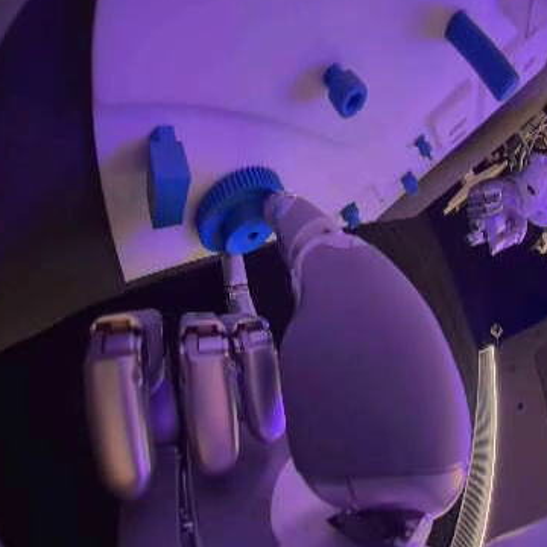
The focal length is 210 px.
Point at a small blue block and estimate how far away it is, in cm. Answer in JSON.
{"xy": [167, 177], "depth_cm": 5.3}
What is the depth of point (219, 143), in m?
0.08
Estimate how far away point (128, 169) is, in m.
0.06
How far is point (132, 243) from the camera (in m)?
0.10
